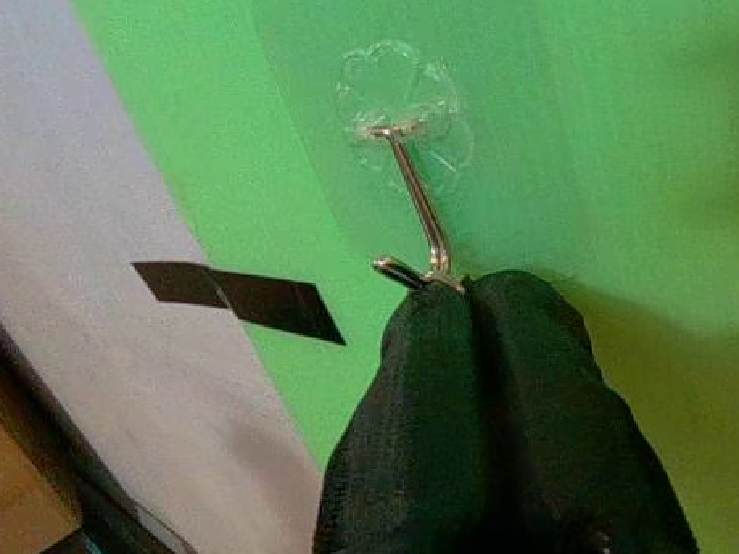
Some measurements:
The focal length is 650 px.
[INFO] camera range to the point at 475,89 (m): 0.09
[INFO] true distance the point at 179,49 to the point at 722,24 (m): 0.11
[INFO] the point at 293,385 farther than the point at 688,380 by (m): 0.11
[INFO] nearer item, the point at 330,321 vs the point at 392,31: point at 392,31
[INFO] 3D distance between the point at 330,321 and the point at 392,31 (m): 0.08
[INFO] the point at 722,24 depth (m): 0.06
